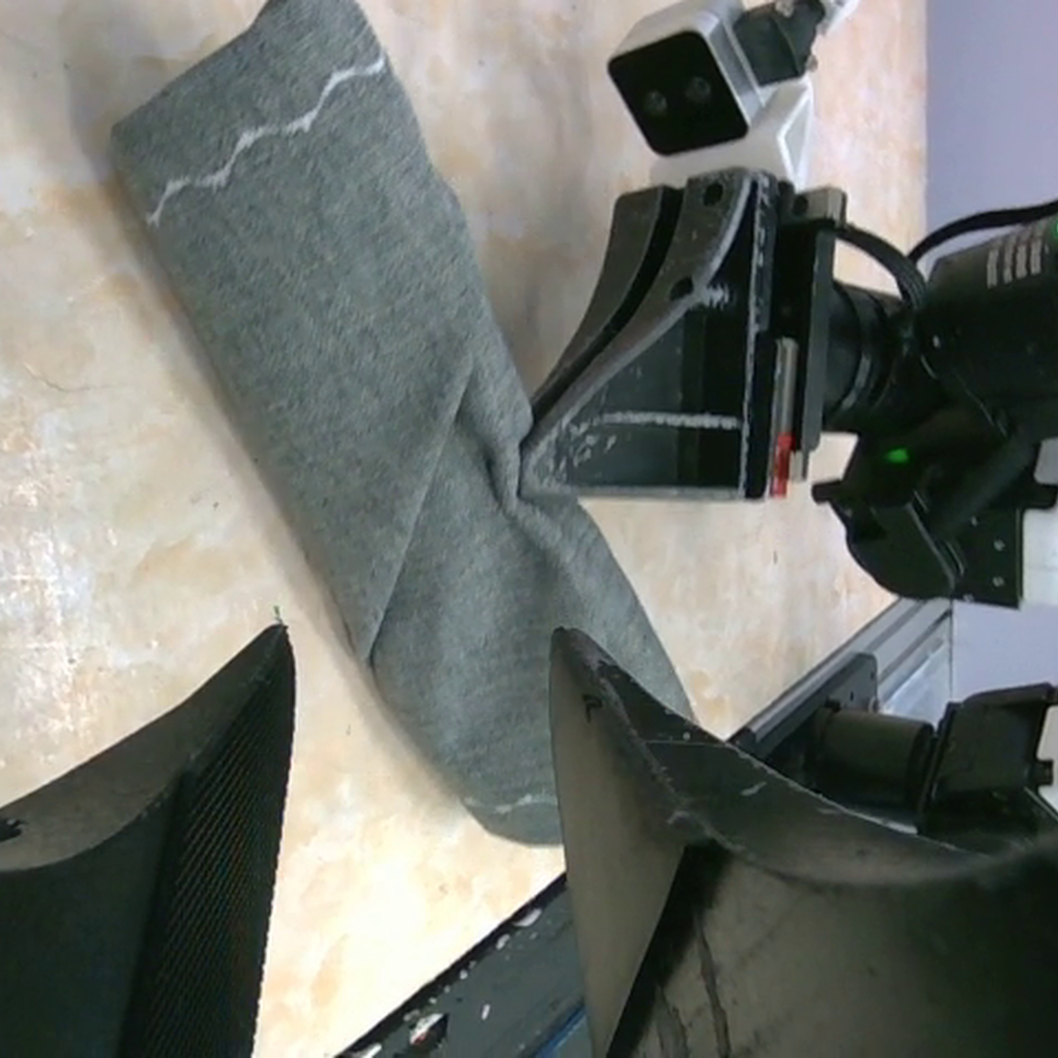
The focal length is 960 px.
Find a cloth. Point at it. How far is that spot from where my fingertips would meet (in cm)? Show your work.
Where the fingertips would meet: pixel (423, 653), depth ≈ 14.9 cm
Cloth: pixel (287, 188), depth ≈ 23.3 cm
Forward = object depth - fingertip depth = 23.3 - 14.9 = 8.4 cm
Right of the fingertips ≈ -3.3 cm
Down from the fingertips ≈ -10.3 cm
Distance = √(forward² + right² + down²) = √(8.4² + (-3.3)² + (-10.3)²) = 13.7 cm
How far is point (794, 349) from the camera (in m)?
0.287
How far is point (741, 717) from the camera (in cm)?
52.7
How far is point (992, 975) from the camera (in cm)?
3.8
